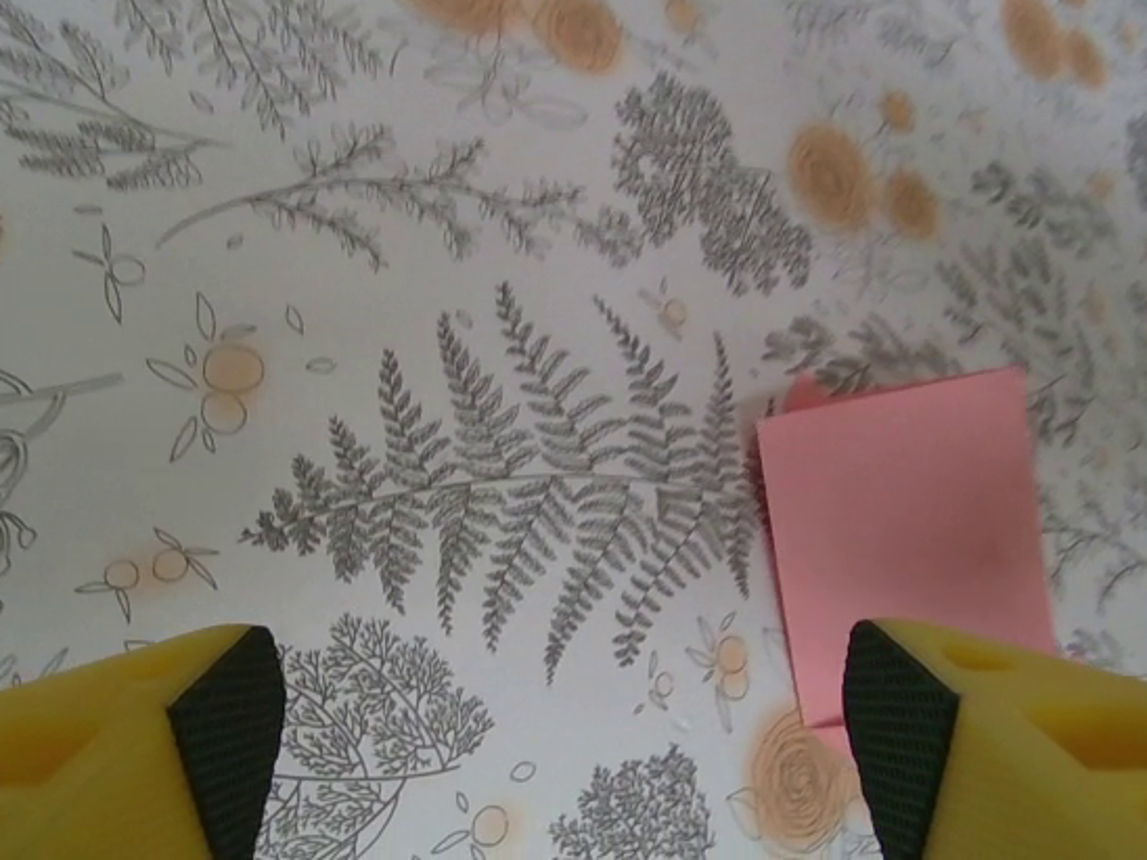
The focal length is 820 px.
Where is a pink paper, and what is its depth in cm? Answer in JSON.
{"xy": [901, 488], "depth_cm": 23.9}
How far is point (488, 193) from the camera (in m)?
0.221
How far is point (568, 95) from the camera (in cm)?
24.0
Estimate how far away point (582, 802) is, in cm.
20.3
